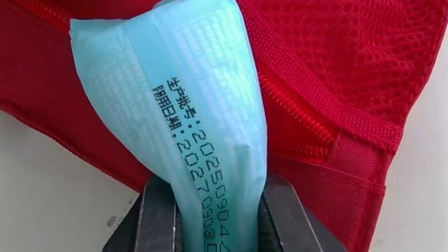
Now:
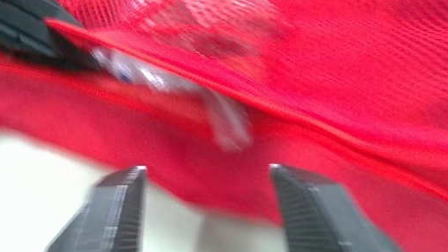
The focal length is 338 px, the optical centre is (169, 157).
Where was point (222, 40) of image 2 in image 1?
out of view
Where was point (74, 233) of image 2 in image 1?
on the gripper
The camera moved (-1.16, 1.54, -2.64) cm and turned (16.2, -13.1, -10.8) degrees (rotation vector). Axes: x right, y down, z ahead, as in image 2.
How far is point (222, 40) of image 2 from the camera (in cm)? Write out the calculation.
In image 1: out of view, so can't triangulate
Estimated depth ~ 16.0 cm
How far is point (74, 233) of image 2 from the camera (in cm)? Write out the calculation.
In image 1: it moves with the camera, so can't triangulate
Estimated depth ~ 6.6 cm
